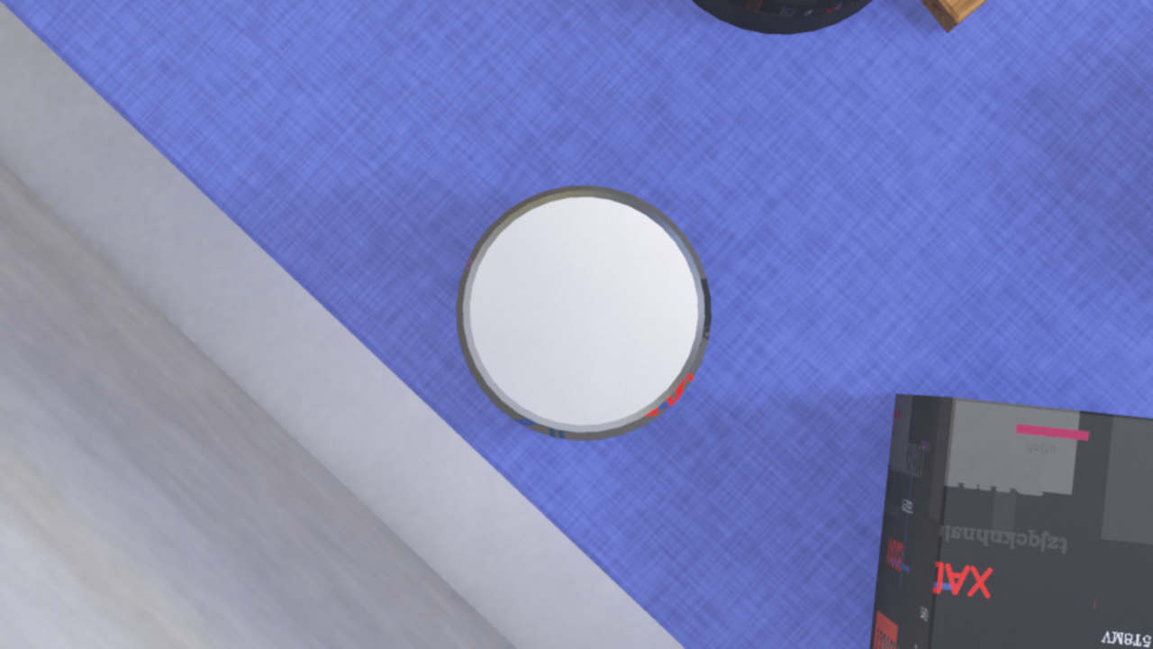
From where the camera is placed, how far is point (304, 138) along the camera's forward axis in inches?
30.29

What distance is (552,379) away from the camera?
25.91 inches

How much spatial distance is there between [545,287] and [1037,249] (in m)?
0.190

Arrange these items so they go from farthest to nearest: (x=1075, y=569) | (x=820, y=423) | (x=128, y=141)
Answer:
(x=128, y=141)
(x=820, y=423)
(x=1075, y=569)

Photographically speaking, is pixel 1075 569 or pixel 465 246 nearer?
pixel 1075 569

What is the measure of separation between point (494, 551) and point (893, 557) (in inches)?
31.29

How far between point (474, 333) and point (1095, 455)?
0.559 ft

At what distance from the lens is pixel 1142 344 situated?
2.519ft

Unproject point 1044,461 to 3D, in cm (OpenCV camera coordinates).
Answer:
(12.5, 3.7, 64.8)

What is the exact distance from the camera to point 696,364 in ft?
2.222

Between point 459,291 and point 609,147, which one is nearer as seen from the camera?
point 459,291

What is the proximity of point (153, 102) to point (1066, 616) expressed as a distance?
32.8cm

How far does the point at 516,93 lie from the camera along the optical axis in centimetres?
77.0

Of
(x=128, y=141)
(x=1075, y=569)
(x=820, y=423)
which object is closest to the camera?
(x=1075, y=569)

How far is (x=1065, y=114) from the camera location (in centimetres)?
76.9

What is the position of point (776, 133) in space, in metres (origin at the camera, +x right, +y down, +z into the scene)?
(0.063, -0.061, 0.769)

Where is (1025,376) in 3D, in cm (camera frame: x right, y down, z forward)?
(14.3, 1.6, 76.8)

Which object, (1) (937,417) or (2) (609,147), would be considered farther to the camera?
(2) (609,147)

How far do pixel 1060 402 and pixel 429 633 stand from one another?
0.557m

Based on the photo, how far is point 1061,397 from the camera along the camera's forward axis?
0.767 meters

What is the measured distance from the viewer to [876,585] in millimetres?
765

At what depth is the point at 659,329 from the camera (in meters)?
0.658

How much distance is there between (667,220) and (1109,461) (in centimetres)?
13.8
